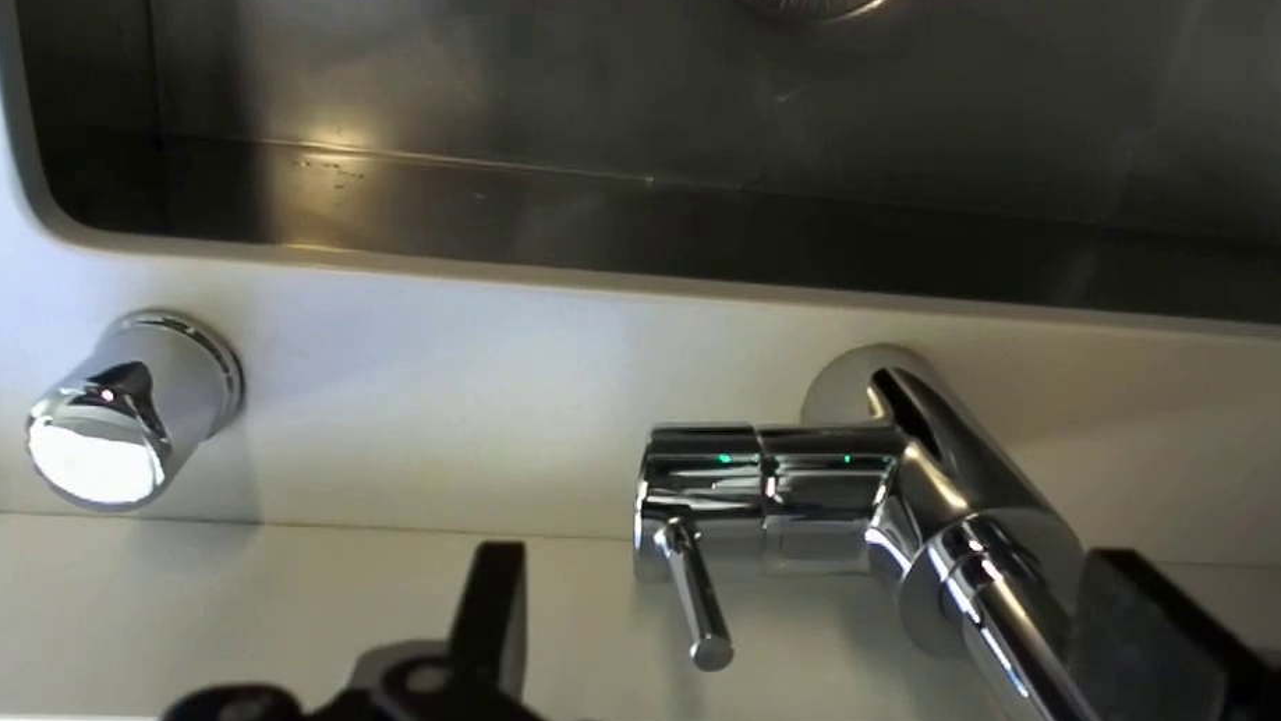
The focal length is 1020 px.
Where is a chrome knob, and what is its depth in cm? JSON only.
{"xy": [133, 416], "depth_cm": 28.7}
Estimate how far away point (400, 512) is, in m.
0.38
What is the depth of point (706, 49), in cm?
46.6
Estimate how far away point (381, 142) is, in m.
0.47
